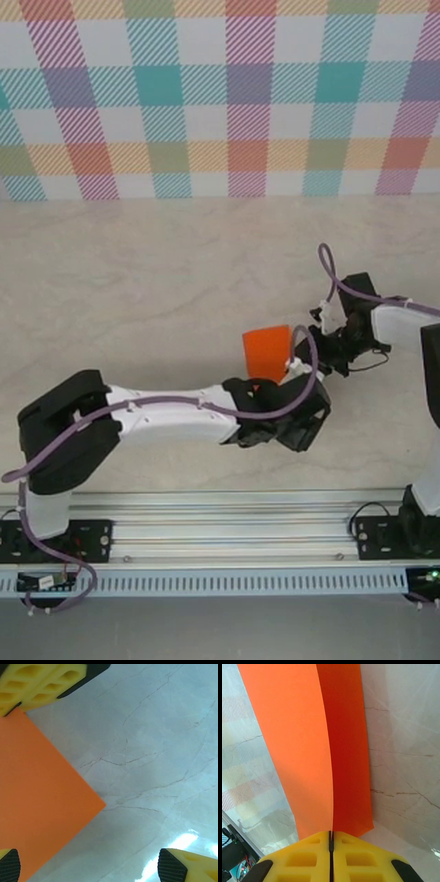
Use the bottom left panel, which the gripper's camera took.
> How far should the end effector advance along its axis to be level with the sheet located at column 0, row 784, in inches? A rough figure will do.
2
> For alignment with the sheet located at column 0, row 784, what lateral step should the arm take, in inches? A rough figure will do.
2 to the left
